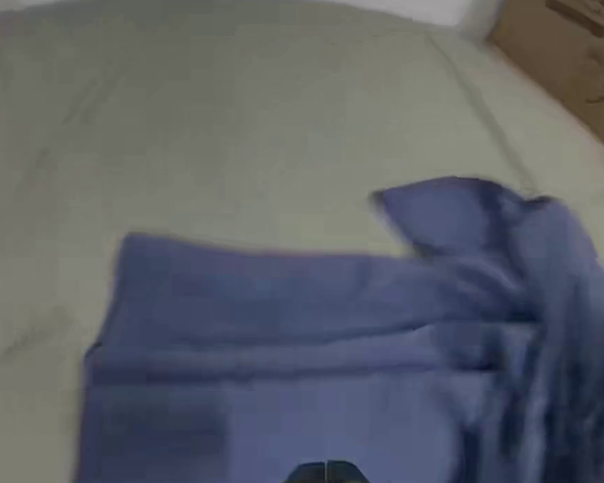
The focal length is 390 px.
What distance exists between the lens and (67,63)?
1.350 ft

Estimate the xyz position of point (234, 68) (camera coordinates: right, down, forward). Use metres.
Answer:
(-0.079, -0.205, 0.437)

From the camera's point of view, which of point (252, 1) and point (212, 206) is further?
point (252, 1)

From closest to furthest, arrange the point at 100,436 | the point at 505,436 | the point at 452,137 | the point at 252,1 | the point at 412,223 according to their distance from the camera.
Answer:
the point at 100,436 < the point at 505,436 < the point at 412,223 < the point at 452,137 < the point at 252,1

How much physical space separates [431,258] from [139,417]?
8.44 inches

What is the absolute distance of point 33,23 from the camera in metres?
0.534

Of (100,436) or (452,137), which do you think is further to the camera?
(452,137)

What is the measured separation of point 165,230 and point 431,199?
0.211 m

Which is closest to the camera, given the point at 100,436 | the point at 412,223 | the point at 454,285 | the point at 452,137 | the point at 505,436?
the point at 100,436

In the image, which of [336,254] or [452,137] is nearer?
[336,254]

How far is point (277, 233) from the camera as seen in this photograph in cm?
26.3

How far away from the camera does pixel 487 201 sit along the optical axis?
327 mm

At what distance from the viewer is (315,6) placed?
2.400ft

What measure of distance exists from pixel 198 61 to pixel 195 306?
34.8 centimetres

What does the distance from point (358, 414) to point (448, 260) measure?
0.138 metres

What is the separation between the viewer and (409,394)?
19.8cm

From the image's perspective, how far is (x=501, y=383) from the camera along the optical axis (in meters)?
0.210

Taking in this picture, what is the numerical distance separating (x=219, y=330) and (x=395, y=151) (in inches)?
9.71

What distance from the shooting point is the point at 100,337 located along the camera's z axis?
0.190 m

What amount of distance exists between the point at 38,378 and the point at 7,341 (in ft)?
0.107

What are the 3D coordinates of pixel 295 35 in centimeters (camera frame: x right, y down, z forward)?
(-1.3, -31.7, 56.0)

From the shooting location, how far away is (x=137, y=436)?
15.9cm

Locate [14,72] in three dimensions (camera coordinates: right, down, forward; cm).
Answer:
(-36.1, -22.8, 39.1)
